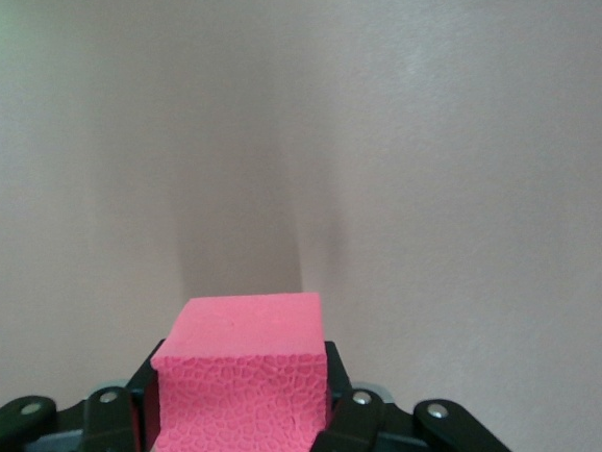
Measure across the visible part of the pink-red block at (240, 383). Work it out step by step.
Real size ≈ 5.3 cm
Edges: (160, 385), (326, 381)
Apparent size = √((326 - 160)² + (385 - 381)²) = 166 px
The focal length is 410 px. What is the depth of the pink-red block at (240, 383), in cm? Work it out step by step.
Depth = focal length · real size / apparent size = 410 · 5.3 / 166 = 13.1 cm
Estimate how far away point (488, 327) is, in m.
0.214
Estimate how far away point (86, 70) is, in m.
0.258
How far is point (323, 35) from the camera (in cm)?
23.3
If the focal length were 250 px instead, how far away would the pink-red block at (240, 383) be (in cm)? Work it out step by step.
Depth = focal length · real size / apparent size = 250 · 5.3 / 166 = 8.0 cm
